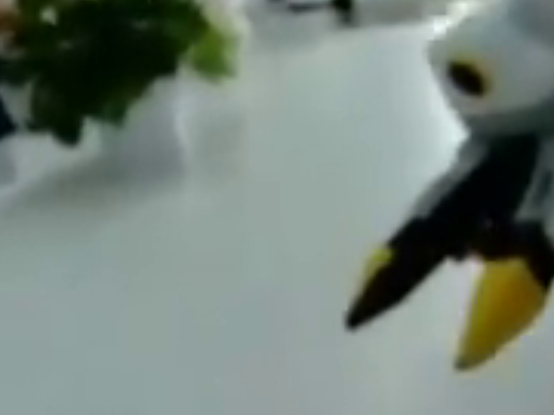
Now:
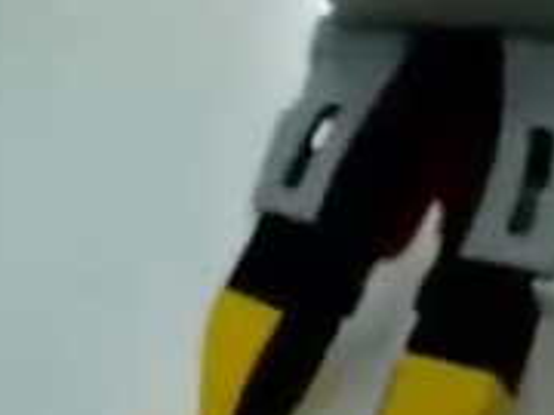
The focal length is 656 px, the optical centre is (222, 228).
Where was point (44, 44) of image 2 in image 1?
[170, 286]
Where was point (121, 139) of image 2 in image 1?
[216, 361]
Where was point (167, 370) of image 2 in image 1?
out of view
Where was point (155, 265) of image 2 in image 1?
out of view
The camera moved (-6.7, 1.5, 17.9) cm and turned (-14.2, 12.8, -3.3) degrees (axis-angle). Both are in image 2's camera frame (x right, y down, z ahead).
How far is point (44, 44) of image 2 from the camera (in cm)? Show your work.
Same point in image 1: (170, 286)
Lens distortion: too large to triangulate
Estimated depth ≈ 38.6 cm
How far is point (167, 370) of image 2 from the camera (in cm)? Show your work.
Same point in image 1: out of view, so can't triangulate
Estimated depth ≈ 18.2 cm
